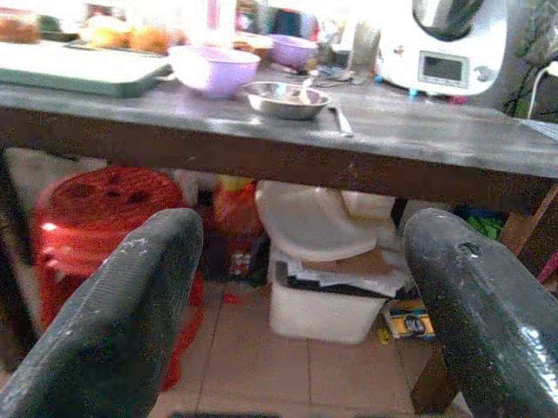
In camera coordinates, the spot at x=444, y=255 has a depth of 3.1 in.
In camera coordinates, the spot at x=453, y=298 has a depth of 2.9 in.
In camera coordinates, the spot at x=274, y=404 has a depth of 34.2 in.
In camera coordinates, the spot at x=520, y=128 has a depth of 26.4 in.
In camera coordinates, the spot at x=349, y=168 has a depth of 19.9 in.
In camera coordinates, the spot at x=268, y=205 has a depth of 42.3 in.
